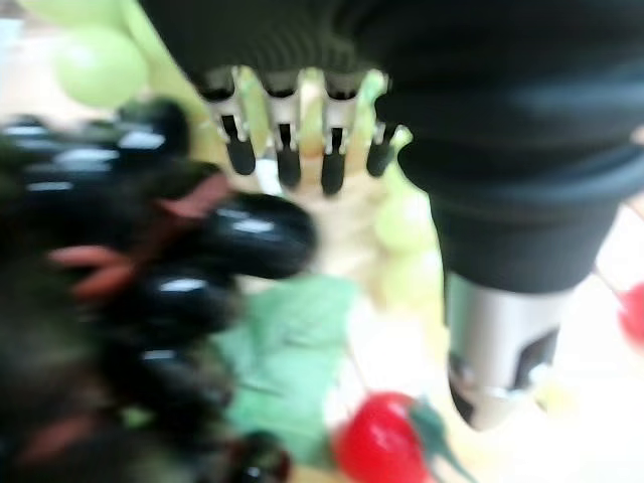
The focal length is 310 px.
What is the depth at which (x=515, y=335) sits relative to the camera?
0.072 metres

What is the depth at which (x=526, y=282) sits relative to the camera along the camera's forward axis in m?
0.064

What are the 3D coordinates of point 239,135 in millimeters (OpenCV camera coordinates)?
(-39, -54, 137)

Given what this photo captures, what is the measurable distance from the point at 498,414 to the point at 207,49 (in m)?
0.116

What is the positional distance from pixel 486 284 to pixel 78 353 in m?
0.086

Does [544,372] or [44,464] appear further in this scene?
[544,372]

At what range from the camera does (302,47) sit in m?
0.062

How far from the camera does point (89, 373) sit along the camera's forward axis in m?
0.065

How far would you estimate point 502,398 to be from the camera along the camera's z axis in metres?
0.083

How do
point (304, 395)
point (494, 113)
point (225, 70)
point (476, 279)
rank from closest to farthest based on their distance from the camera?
point (494, 113), point (476, 279), point (225, 70), point (304, 395)

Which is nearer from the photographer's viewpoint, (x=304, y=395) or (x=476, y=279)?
(x=476, y=279)

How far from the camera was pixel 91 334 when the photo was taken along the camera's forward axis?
0.069 meters

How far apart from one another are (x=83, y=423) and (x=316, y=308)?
136 mm

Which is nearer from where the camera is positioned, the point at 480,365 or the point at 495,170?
the point at 495,170

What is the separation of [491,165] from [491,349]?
0.149 ft

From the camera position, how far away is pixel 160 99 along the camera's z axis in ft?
0.317

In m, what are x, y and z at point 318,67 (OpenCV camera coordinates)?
(-0.002, -0.042, 0.069)

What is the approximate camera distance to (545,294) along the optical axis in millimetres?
65

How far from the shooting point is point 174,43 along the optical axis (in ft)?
0.226

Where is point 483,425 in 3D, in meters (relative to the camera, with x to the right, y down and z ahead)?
(0.044, 0.047, 0.090)

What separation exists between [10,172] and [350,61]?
3.09 inches

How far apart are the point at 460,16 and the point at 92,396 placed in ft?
0.298

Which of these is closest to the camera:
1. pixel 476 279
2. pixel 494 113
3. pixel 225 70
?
pixel 494 113
